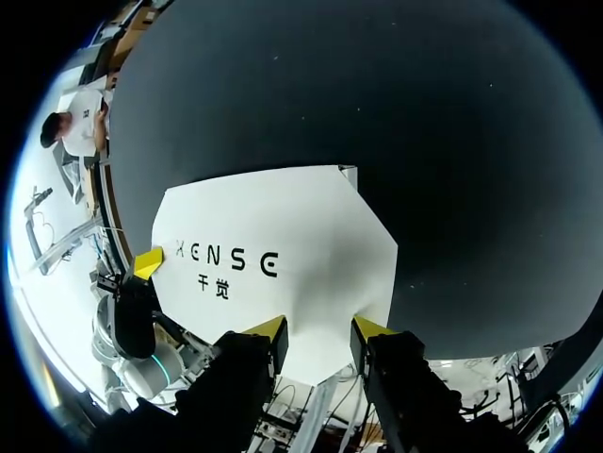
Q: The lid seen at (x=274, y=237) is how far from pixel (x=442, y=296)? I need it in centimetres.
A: 15.6 centimetres
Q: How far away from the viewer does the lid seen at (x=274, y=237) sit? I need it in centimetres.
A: 11.9 centimetres
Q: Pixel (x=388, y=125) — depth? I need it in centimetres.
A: 11.6 centimetres
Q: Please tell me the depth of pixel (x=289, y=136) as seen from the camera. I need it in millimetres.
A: 143 millimetres
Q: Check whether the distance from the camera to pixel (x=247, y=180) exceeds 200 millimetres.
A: Nope
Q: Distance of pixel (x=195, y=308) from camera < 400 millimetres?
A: Yep
